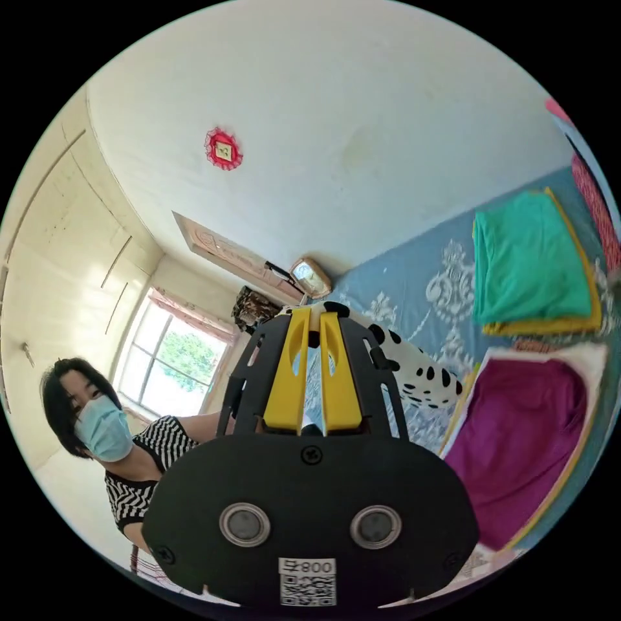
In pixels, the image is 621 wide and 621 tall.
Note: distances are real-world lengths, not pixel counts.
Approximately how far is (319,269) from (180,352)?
11.565 feet

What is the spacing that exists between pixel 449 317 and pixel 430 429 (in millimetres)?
355

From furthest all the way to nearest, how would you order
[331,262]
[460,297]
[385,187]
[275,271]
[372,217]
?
[275,271] → [331,262] → [372,217] → [385,187] → [460,297]

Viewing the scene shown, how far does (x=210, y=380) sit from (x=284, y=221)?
3.615 m

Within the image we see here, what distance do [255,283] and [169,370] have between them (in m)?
2.779

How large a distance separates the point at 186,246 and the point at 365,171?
2788mm

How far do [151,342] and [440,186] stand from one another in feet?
15.598

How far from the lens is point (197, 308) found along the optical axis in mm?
3249

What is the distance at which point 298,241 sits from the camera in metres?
1.258

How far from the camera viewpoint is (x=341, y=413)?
0.062 m

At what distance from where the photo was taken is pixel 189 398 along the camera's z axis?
321.6 cm

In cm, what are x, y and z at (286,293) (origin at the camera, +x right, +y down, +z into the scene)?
(-35.7, -33.9, 275.9)

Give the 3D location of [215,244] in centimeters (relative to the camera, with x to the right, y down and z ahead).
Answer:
(-120.8, -90.9, 203.7)

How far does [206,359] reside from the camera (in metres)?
3.374

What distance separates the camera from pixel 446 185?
49.3 cm

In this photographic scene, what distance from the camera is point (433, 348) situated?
19.89 inches

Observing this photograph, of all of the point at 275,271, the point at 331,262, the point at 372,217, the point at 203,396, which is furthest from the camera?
the point at 203,396

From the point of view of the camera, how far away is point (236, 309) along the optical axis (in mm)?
2871

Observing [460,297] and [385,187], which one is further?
[385,187]

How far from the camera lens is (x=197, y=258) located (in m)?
2.624

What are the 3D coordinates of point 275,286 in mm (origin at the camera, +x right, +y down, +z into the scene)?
(-520, -435, 2654)
